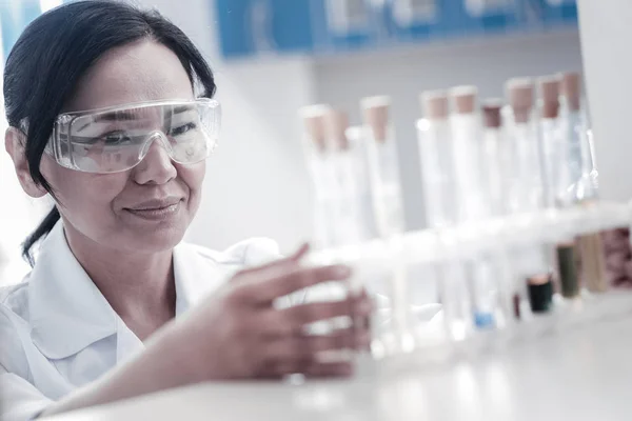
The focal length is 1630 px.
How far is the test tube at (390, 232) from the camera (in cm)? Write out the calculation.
Edges: (374, 95), (406, 351)
Real size ≈ 17.6 cm
Apparent size = √((406 − 374)² + (351 − 95)²) = 258 px
Depth = focal length × real size ÷ apparent size = 1630 × 17.6 ÷ 258 = 111.2 cm
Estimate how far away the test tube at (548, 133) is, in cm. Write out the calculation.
Edges: (548, 75), (549, 206)
Real size ≈ 9.3 cm
Apparent size = √((549 − 548)² + (206 − 75)²) = 131 px
Depth = focal length × real size ÷ apparent size = 1630 × 9.3 ÷ 131 = 115.7 cm
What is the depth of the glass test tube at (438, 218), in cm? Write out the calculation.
Edges: (430, 90), (452, 340)
Real size ≈ 17.5 cm
Apparent size = √((452 − 430)² + (340 − 90)²) = 251 px
Depth = focal length × real size ÷ apparent size = 1630 × 17.5 ÷ 251 = 113.6 cm
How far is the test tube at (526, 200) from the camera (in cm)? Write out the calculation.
Edges: (516, 77), (537, 313)
Real size ≈ 16.7 cm
Apparent size = √((537 − 516)² + (313 − 77)²) = 237 px
Depth = focal length × real size ÷ apparent size = 1630 × 16.7 ÷ 237 = 114.9 cm
